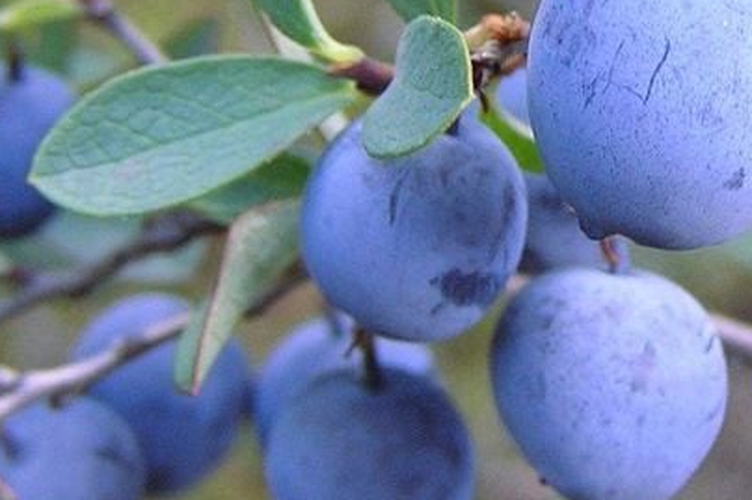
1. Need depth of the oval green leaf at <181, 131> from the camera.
It's 8.4 cm away.
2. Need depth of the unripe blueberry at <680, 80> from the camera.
It's 7.1 cm away.
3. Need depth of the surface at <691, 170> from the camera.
It's 7.1 cm away.
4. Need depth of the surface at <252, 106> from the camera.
It's 8.4 cm away.
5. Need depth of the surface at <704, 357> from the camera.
It's 8.6 cm away.
